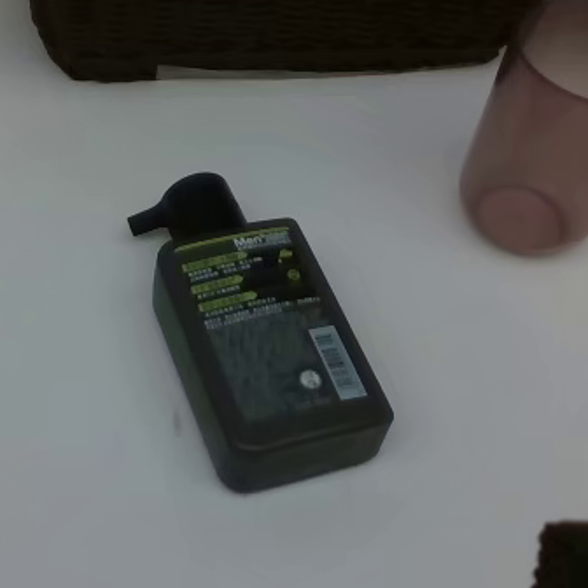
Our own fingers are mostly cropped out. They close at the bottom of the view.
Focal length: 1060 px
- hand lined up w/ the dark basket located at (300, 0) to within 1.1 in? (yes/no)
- No
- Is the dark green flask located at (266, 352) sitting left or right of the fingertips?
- Right
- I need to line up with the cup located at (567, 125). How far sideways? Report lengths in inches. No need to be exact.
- Right: 6 in
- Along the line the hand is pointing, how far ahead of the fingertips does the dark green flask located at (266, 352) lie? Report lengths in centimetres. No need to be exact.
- 25 cm
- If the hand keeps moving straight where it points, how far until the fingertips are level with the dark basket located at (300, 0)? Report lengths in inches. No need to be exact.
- 16 in
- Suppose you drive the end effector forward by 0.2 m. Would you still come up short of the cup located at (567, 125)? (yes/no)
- Yes
